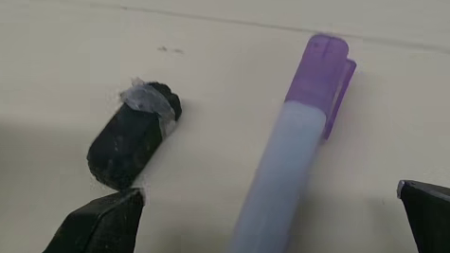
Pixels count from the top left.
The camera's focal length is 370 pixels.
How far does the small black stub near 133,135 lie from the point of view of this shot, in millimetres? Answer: It's about 128 mm away.
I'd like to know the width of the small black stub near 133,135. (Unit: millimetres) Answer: Probably around 19 mm.
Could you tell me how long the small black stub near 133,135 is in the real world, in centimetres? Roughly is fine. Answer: I'd say 4 cm.
